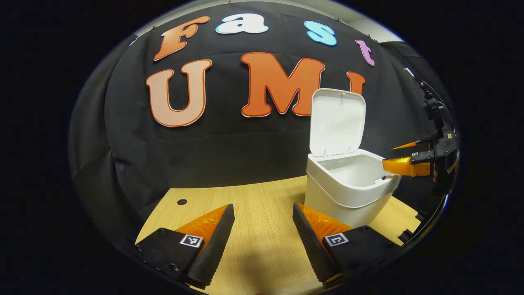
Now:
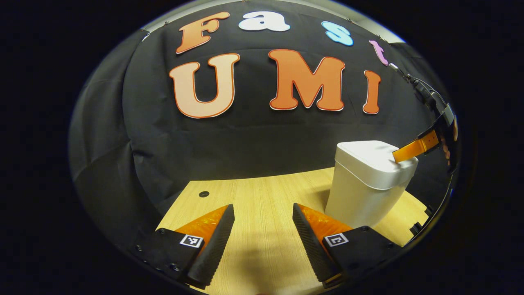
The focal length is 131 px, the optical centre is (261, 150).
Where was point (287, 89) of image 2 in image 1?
[260, 94]
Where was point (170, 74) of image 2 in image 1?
[147, 82]
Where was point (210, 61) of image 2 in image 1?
[183, 68]
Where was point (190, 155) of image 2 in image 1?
[167, 163]
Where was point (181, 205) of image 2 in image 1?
[160, 213]
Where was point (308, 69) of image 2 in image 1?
[282, 72]
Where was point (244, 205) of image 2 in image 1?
hidden
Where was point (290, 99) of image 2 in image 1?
[263, 106]
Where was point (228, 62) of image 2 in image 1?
[200, 68]
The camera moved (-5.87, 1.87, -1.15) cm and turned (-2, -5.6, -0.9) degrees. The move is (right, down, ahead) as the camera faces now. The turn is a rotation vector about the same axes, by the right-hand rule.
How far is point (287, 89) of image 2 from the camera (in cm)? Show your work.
Same point in image 1: (260, 94)
Lens distortion: too large to triangulate
Estimated depth ≈ 45.5 cm
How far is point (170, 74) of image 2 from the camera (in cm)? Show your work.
Same point in image 1: (147, 82)
Lens distortion: too large to triangulate
Estimated depth ≈ 36.0 cm
